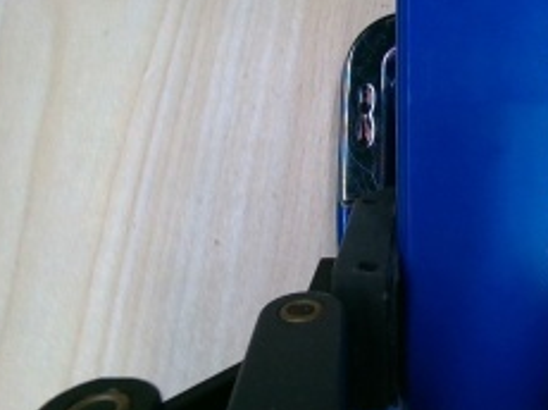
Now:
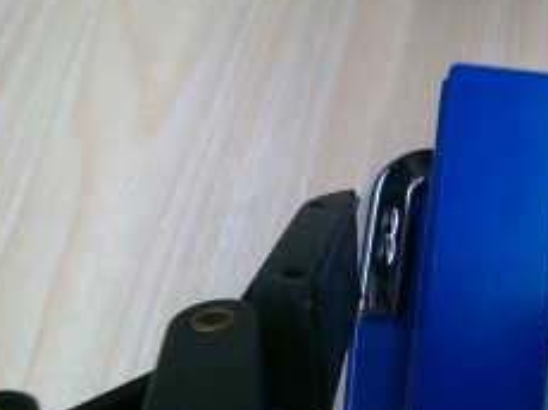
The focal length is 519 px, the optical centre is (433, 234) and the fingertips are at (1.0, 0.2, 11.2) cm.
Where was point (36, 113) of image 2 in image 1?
out of view
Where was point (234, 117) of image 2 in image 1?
out of view
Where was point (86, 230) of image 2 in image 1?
[65, 90]
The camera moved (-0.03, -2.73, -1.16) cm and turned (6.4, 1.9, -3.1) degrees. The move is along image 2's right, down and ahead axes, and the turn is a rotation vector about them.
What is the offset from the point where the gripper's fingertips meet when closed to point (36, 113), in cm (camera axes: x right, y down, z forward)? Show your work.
Match in image 1: out of view, so can't triangulate
Depth by eye ≈ 15.9 cm
Right of the camera ≈ -12.3 cm
Down from the camera ≈ -3.8 cm
Offset = (right, down, depth) − fingertips = (-12.3, -3.8, 15.9) − (1.0, 0.2, 11.2) = (-13.3, -4.0, 4.7) cm
Between the fingers? no
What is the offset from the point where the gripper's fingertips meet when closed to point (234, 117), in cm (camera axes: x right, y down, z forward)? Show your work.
Match in image 1: out of view, so can't triangulate
Depth by eye ≈ 16.0 cm
Right of the camera = (x − centre x) × depth ÷ focal length = (234 − 433) × 16.0 ÷ 519 = -6.1 cm
Down from the camera = (y − centre y) × depth ÷ focal length = (117 − 234) × 16.0 ÷ 519 = -3.6 cm
Offset = (right, down, depth) − fingertips = (-6.1, -3.6, 16.0) − (1.0, 0.2, 11.2) = (-7.1, -3.8, 4.8) cm
Between the fingers? no
